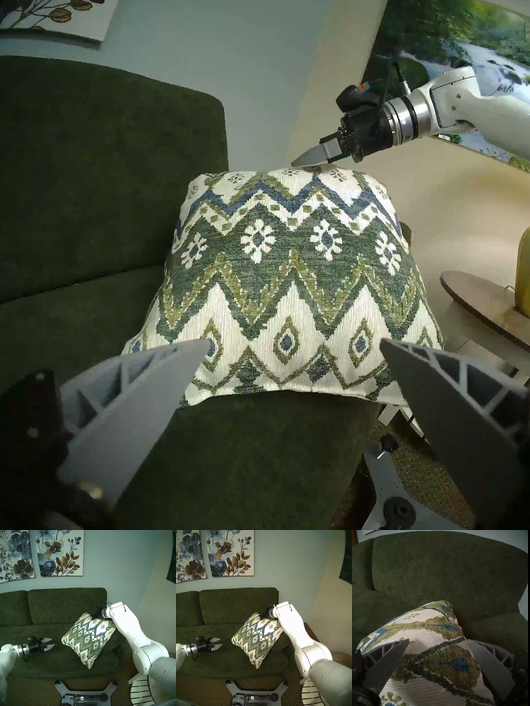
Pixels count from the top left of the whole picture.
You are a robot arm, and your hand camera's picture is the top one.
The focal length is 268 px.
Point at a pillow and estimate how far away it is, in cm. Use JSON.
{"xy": [285, 281], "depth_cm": 29.7}
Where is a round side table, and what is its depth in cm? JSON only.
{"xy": [516, 328], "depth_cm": 70.3}
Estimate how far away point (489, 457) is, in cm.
5.4
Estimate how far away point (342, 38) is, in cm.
137.9
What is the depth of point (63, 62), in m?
0.377
